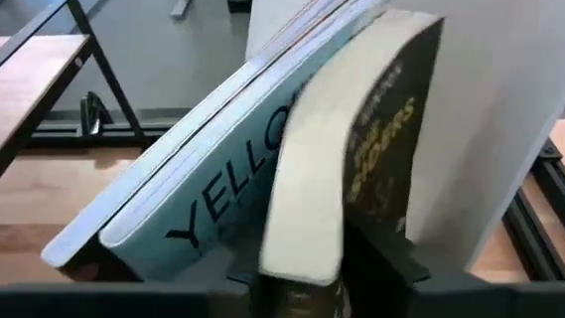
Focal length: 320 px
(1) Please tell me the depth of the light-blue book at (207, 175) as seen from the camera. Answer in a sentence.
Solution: It's roughly 80 millimetres from the lens.
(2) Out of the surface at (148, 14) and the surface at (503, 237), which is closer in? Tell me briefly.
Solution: Looks like the surface at (503, 237).
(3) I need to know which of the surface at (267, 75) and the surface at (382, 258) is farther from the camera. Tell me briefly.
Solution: The surface at (267, 75), I'd say.
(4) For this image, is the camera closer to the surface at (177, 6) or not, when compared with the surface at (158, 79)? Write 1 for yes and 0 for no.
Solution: 0
